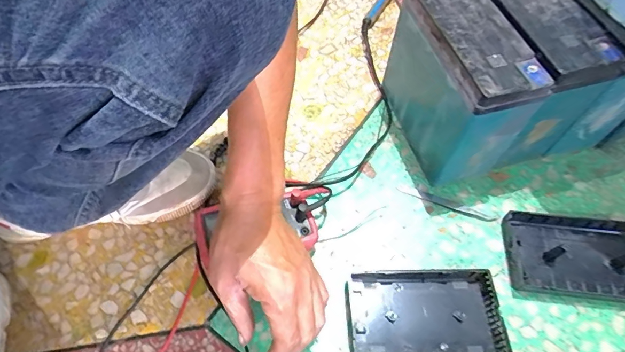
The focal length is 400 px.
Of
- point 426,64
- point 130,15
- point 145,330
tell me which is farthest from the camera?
point 426,64

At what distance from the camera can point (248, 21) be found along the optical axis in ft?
0.580

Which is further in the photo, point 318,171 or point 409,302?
point 318,171

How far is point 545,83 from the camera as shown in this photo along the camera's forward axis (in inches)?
15.37

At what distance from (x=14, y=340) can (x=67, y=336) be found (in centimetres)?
5.7

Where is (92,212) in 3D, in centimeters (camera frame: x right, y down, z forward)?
(-20.6, 3.4, 35.7)

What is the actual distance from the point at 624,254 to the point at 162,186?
0.527 metres

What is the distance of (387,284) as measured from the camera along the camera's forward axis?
450mm

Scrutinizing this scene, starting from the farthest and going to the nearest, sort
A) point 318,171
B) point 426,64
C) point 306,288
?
point 318,171 > point 426,64 > point 306,288

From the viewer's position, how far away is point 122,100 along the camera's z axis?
168 millimetres

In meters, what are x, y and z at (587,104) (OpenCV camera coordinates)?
(0.289, -0.075, 0.458)

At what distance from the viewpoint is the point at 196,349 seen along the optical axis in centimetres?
41.3

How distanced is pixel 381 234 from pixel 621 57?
29.0 centimetres

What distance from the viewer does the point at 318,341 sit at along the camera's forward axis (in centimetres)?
42.7

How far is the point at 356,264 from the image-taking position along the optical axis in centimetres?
46.8

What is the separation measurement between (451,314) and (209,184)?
0.308 m

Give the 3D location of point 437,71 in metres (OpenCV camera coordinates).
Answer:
(0.130, -0.110, 0.439)

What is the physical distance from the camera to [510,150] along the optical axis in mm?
500

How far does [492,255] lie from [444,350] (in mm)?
126

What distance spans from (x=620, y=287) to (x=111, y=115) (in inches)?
20.76

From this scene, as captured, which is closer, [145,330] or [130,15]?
[130,15]

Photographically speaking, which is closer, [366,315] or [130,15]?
[130,15]

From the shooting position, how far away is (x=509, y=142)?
476mm
